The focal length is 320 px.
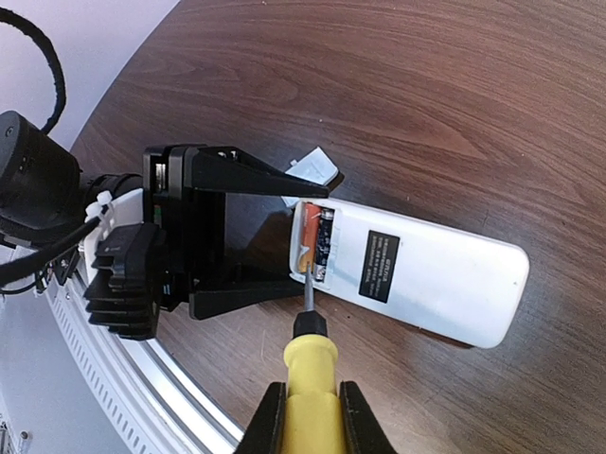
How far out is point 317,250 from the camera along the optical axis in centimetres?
18.3

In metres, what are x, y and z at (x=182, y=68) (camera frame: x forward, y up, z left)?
(0.393, 0.221, 0.177)

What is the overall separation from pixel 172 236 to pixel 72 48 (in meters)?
0.551

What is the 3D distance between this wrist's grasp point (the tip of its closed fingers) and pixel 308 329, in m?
0.025

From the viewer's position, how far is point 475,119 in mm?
217

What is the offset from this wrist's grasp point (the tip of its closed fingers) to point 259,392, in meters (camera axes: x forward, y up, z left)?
(0.124, -0.071, 0.037)

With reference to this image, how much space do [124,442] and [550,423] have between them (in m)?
0.376

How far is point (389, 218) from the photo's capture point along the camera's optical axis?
15.6 cm

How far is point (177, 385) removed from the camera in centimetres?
24.4

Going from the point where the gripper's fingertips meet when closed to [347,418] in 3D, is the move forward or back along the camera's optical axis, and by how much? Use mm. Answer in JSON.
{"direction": "back", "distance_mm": 24}

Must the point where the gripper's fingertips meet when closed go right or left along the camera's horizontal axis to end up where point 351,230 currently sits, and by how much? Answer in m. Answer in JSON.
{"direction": "right", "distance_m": 0.021}

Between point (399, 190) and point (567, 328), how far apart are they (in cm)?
15.4

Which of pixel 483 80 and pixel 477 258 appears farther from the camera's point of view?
pixel 483 80

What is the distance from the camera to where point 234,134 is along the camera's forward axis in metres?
0.304

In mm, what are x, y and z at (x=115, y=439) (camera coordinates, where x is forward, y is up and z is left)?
(249, -231, 207)

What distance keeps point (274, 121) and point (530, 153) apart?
0.222 metres

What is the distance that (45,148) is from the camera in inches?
5.30

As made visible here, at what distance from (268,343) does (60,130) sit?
0.566 meters

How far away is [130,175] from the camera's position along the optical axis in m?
0.191

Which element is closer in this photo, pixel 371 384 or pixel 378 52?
pixel 371 384

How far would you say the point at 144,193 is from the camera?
16.2 centimetres

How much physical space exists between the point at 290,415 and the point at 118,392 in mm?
301

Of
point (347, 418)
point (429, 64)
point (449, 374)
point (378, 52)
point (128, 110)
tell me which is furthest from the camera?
point (128, 110)

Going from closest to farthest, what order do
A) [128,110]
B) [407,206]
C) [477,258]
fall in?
1. [477,258]
2. [407,206]
3. [128,110]

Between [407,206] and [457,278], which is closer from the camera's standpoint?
[457,278]

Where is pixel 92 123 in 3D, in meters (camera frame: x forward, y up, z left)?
(0.472, 0.184, 0.390)

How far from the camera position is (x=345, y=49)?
28.8 cm
